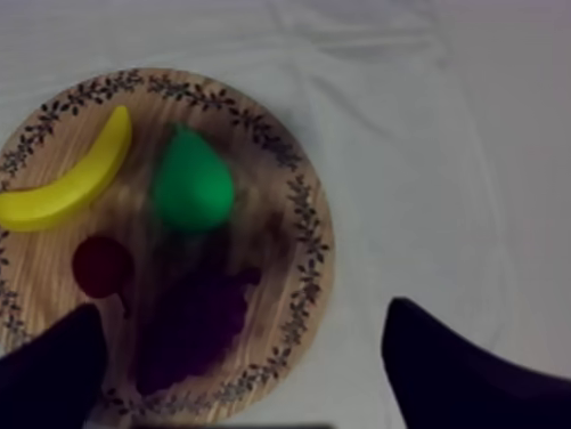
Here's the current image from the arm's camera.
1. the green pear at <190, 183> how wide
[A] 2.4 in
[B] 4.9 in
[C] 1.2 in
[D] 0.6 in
[A]
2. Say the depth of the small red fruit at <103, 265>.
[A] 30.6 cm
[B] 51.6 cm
[A]
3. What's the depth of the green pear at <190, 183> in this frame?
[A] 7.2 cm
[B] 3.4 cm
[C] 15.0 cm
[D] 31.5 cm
[D]
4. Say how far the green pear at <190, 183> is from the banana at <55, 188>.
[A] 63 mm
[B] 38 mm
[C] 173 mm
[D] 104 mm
[D]
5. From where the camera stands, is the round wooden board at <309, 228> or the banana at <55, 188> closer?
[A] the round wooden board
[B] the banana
[B]
